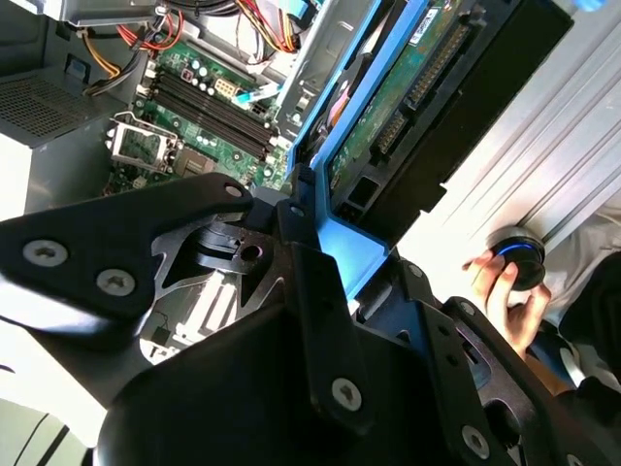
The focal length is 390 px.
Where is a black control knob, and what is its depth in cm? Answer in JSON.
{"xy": [516, 243], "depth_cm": 44.5}
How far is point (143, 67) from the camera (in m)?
0.40
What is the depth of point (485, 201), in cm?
45.2
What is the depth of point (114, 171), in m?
0.47
